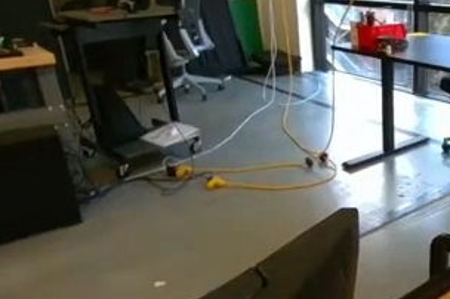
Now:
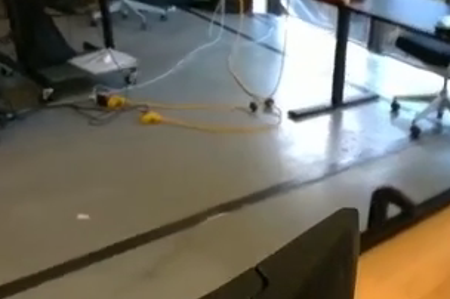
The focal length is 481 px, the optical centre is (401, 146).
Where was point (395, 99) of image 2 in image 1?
[446, 141]
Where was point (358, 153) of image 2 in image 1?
[415, 197]
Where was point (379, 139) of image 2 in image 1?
[434, 182]
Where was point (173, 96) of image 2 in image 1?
[235, 160]
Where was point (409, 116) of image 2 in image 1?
out of view
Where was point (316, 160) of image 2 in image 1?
[373, 209]
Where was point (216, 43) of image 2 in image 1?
[270, 105]
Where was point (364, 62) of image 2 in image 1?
[412, 107]
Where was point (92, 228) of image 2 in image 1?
[167, 293]
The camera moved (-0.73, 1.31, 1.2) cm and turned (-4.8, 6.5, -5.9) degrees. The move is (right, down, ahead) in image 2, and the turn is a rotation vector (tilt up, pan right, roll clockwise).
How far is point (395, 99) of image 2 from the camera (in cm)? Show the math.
Same point in image 1: (446, 141)
Lens distortion: small
Without the rotation = (446, 141) rotated by (4.8, -6.5, 5.9) degrees = (394, 103)
Parallax in y = 103 - 99 = 4 px, too small to triangulate
Estimated depth: about 344.6 cm
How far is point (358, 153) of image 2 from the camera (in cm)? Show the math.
Same point in image 1: (415, 197)
Lens distortion: small
Without the rotation = (415, 197) rotated by (4.8, -6.5, 5.9) degrees = (357, 155)
Parallax in y = 155 - 153 = 2 px, too small to triangulate
Estimated depth: about 276.6 cm
